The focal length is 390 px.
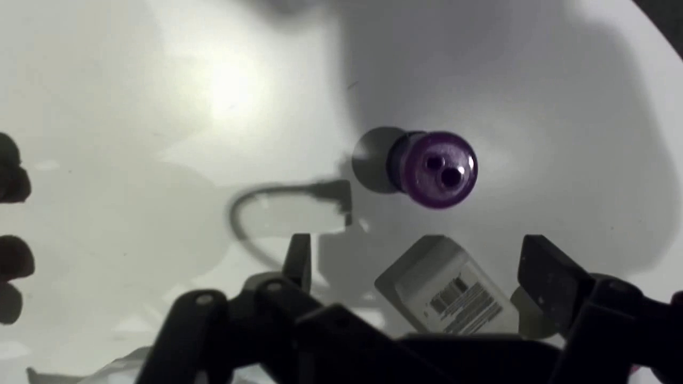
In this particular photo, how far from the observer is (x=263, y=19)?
0.261 meters

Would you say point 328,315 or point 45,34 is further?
point 45,34

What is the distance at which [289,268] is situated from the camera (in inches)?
5.03

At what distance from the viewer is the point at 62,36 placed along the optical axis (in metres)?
0.254

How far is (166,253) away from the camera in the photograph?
286mm

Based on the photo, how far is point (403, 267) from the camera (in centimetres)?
30.0

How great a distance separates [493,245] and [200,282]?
225 mm

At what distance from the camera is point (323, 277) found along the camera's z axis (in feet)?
0.979

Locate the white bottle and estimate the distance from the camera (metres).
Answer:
(445, 301), 0.269 metres

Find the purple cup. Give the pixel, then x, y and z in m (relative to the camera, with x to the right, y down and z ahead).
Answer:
[440,173], at (0.058, -0.012, 0.231)

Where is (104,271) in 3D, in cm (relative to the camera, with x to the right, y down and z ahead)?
(-17.3, 5.6, 28.5)

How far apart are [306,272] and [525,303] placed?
0.250m

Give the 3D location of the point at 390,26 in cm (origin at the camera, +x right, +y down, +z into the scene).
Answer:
(3.3, -11.5, 26.7)

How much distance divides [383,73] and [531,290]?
0.178m

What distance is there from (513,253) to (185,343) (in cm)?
27.5

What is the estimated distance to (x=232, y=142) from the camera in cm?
27.5

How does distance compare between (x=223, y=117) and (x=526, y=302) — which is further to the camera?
(x=526, y=302)

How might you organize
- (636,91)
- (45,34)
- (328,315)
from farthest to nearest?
1. (636,91)
2. (45,34)
3. (328,315)

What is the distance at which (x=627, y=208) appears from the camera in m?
0.306
